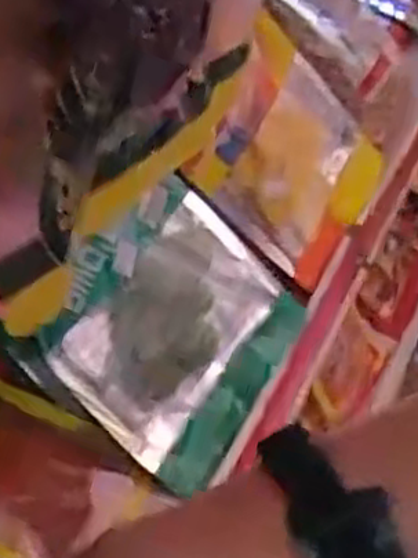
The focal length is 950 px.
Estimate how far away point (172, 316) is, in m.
0.577
